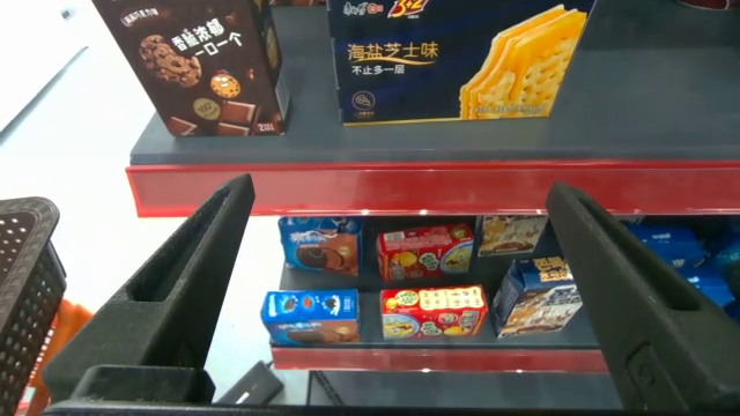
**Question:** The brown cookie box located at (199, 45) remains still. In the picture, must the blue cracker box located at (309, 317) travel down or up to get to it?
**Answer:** Up.

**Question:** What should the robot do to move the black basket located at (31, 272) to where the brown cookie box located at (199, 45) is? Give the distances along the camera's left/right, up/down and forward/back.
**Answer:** Right by 161 mm, up by 147 mm and back by 66 mm.

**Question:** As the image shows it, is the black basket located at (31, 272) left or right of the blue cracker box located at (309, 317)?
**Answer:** Left.

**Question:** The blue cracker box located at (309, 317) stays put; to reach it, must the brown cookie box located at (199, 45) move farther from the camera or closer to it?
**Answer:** Farther.

